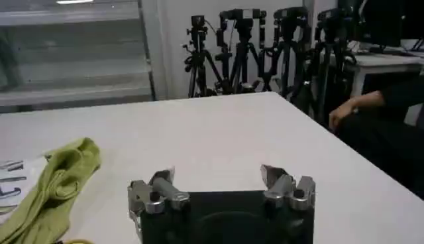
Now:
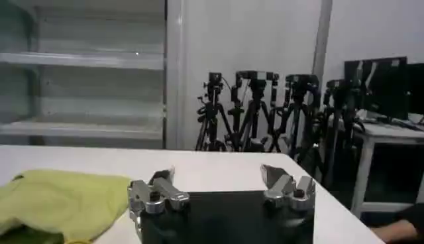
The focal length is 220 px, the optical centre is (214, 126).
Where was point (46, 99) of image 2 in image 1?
[23, 67]
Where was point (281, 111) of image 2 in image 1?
[271, 51]
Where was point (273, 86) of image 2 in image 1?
[260, 25]
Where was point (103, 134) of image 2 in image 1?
[90, 95]
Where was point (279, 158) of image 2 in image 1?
[267, 97]
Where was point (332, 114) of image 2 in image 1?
[324, 49]
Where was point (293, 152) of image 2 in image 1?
[285, 92]
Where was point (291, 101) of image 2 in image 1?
[281, 39]
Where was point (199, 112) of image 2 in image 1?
[186, 62]
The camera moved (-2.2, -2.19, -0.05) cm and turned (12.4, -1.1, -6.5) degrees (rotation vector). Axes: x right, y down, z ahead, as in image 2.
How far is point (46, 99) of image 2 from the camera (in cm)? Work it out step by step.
In image 1: (23, 67)
Lens distortion: small
With the camera's turn undone = (23, 67) rotated by (-12.4, 1.1, 6.5) degrees = (43, 97)
Parallax in x = 43 − 46 = -3 px, too small to triangulate
Depth by eye ≈ 144.7 cm
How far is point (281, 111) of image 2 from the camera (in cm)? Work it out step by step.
In image 1: (271, 51)
Lens distortion: small
With the camera's turn undone = (271, 51) rotated by (-12.4, 1.1, 6.5) degrees = (278, 108)
Parallax in x = 278 − 281 = -3 px, too small to triangulate
Depth by eye ≈ 146.8 cm
